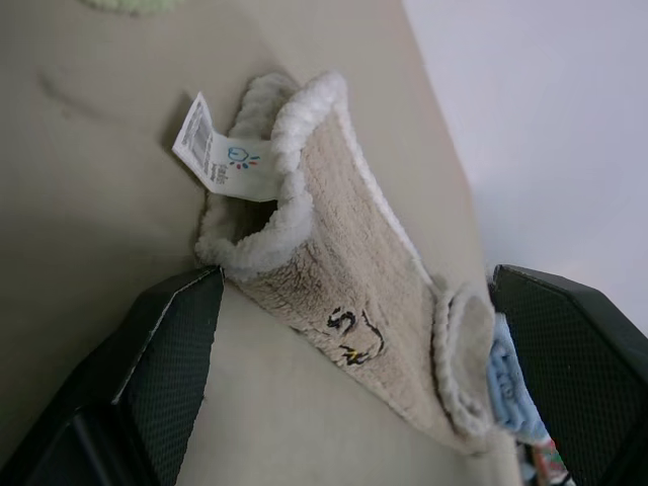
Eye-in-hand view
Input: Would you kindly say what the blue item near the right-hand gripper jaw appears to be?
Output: A piece of blue fabric
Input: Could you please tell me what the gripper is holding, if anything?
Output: Nothing; its jaws are open
Input: Estimate depth: the spot at pixel (x=462, y=342). (Unit: cm)
Output: 29.4 centimeters
Input: What distance is the towel located at (x=369, y=305) from the camera at in cm?
Output: 14.7 centimeters
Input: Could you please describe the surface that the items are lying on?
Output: A plain, beige surface
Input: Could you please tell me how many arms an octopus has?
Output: An octopus has eight arms.
Input: What depth does the camera see the white care tag located at (x=224, y=156) at in cm?
Output: 11.5 centimeters
Input: Depth of the small dark logo located at (x=348, y=333) from the viewer in cm?
Output: 14.3 centimeters
